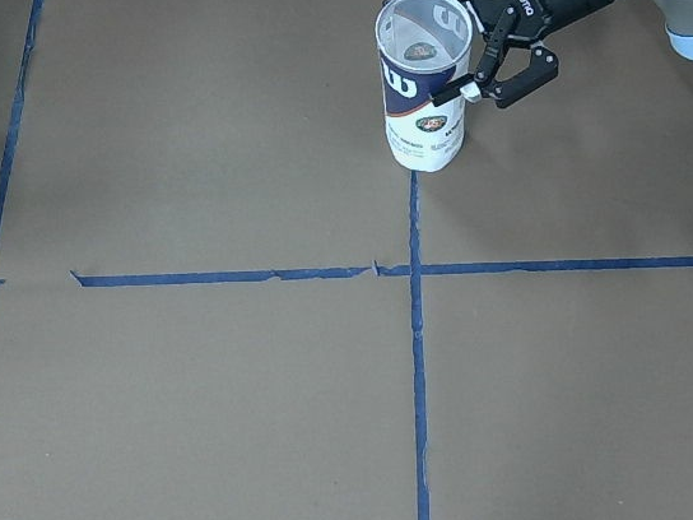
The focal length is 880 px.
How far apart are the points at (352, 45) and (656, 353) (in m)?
0.441
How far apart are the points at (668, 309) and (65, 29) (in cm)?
67.9
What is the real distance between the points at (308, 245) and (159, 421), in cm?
20.2
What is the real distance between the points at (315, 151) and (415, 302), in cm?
18.7
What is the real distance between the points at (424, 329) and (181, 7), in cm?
44.0
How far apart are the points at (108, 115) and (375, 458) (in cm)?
43.2
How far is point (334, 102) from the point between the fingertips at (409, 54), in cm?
20.7
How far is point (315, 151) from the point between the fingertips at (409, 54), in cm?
20.8
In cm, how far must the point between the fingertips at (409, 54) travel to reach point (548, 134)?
22.5
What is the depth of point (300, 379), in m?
0.791
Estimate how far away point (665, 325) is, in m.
0.824
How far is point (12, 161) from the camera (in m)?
0.858
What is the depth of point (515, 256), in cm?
84.7
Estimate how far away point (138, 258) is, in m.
0.824
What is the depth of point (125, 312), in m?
0.809
